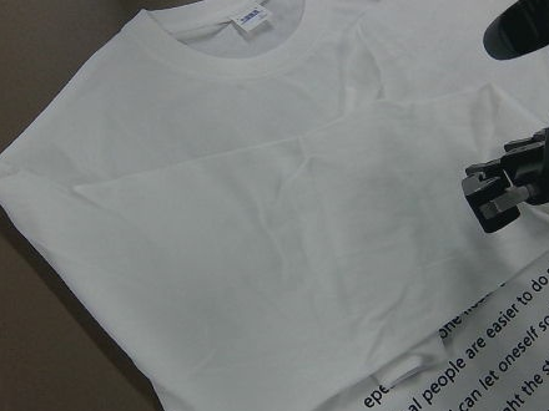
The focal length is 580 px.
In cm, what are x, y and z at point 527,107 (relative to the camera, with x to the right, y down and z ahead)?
(21.5, -8.3, 49.6)

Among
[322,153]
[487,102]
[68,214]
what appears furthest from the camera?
[487,102]

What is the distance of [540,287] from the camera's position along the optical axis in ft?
1.386

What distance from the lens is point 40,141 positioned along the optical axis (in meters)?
0.439

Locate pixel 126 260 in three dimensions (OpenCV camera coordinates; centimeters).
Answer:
(-10.4, 3.9, 40.7)

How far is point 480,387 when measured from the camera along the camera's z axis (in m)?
0.391

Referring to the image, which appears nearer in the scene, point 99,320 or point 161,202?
point 99,320

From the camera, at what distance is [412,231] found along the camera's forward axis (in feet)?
1.427

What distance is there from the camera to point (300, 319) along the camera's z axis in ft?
1.307

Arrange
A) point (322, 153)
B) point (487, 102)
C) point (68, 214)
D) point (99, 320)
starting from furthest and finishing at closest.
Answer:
point (487, 102)
point (322, 153)
point (68, 214)
point (99, 320)

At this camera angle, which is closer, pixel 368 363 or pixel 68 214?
pixel 368 363

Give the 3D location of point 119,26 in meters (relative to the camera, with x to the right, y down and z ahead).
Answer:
(-0.131, -0.151, 0.495)

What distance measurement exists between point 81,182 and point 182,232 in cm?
8.4

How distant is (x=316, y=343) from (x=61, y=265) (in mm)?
183

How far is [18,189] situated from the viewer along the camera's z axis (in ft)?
1.377

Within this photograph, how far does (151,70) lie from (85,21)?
0.076 m

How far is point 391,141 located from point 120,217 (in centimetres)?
21.9

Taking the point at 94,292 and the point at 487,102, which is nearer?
the point at 94,292

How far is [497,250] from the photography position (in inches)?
17.11

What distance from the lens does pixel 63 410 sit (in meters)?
0.362

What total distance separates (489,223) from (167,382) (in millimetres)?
229

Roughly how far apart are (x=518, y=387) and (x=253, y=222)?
218 mm

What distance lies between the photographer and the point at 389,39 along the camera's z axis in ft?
1.696
